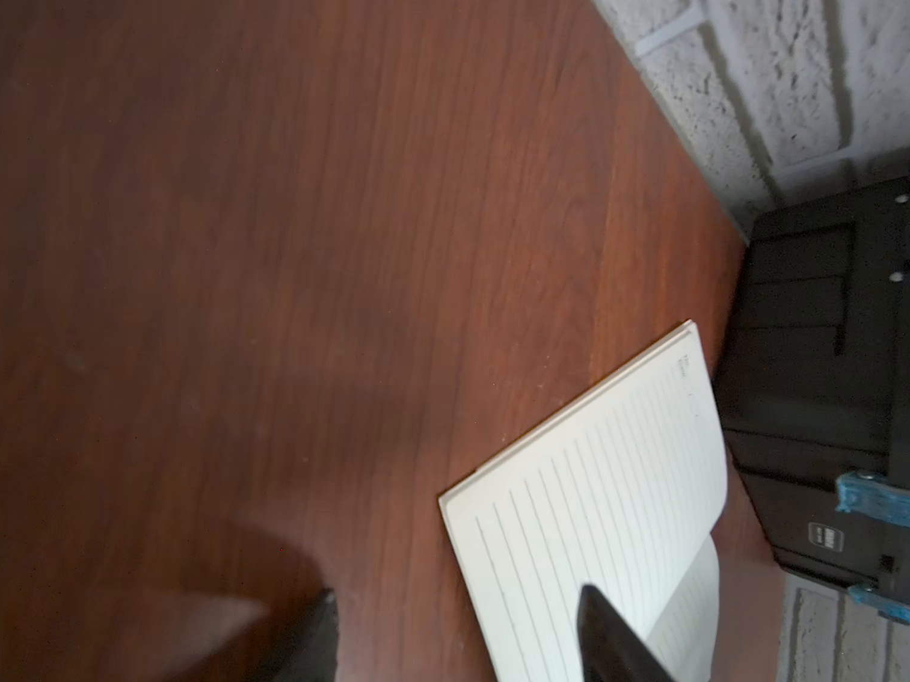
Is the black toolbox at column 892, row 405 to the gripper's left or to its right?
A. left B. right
B. right
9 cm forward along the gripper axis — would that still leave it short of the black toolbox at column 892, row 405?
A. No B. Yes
B. Yes
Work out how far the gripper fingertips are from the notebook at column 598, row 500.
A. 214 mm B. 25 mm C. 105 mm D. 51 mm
C. 105 mm
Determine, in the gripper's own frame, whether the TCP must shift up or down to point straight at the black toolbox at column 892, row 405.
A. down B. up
A. down
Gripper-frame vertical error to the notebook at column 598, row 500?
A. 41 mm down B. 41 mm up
A. 41 mm down
